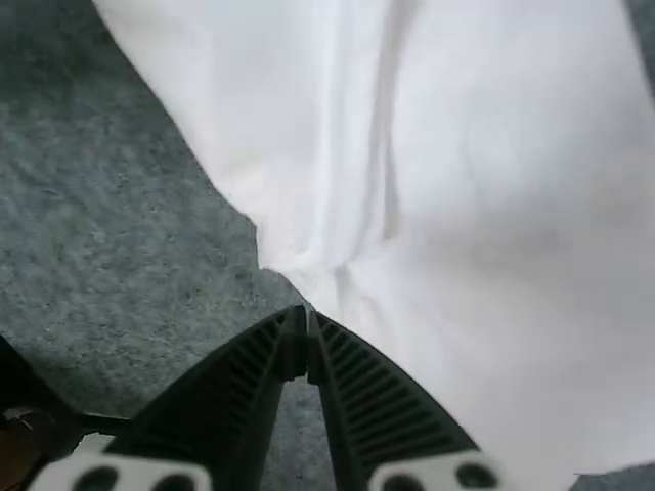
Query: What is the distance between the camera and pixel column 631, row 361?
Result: about 21.1 cm
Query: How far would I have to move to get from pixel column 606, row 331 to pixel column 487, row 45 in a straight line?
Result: about 13.6 cm
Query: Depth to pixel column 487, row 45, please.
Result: about 14.6 cm
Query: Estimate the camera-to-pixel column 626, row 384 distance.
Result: about 21.9 cm
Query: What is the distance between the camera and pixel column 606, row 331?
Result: about 20.3 cm
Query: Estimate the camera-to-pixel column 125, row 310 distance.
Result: about 21.1 cm
